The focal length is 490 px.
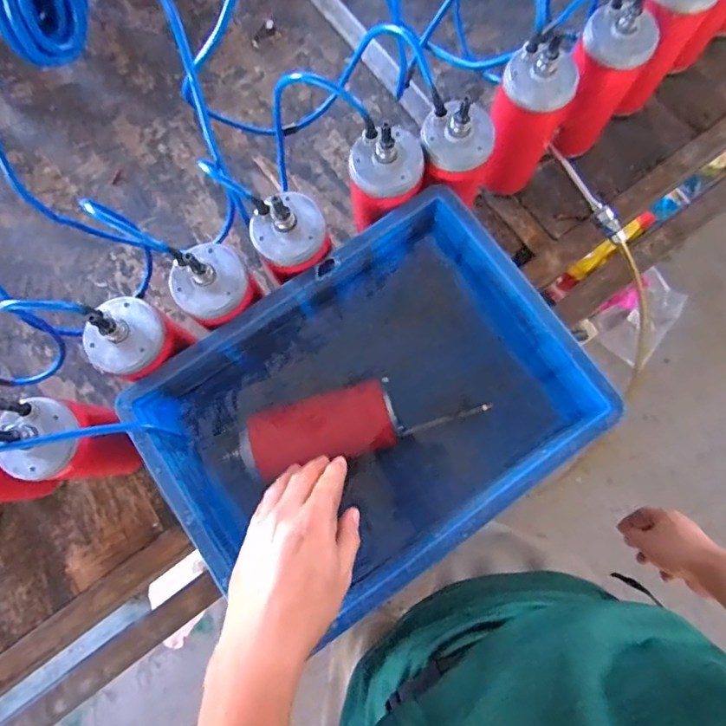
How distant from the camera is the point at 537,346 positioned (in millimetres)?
510

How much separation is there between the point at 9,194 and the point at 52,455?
42.7cm

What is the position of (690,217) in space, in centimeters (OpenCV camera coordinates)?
(42.6, -19.0, 63.8)

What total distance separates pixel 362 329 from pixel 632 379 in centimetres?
109.0

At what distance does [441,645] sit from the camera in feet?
1.33

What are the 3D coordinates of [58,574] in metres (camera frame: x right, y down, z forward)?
(-0.354, 0.247, 0.570)

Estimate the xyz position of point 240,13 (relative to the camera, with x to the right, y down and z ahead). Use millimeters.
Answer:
(-175, -500, 701)

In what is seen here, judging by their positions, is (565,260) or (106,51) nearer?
(565,260)

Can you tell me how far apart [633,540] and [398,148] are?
0.56 meters

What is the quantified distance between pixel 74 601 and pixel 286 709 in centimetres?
39.3

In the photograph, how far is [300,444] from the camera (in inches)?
20.98

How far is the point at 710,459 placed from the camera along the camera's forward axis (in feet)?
4.22

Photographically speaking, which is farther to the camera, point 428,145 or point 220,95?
point 220,95

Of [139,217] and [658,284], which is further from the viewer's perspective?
[658,284]

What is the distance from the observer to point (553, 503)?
4.233ft

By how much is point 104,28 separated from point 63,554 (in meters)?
0.71

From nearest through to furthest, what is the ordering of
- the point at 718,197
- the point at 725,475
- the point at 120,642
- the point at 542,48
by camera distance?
the point at 542,48 → the point at 120,642 → the point at 718,197 → the point at 725,475

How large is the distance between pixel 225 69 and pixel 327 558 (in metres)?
0.67

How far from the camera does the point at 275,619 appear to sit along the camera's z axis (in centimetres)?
32.0

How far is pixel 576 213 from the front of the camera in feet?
2.14

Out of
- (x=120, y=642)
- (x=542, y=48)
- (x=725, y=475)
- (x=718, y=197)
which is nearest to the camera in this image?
(x=542, y=48)

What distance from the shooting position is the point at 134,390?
47.5 cm

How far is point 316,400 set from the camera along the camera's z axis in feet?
1.78
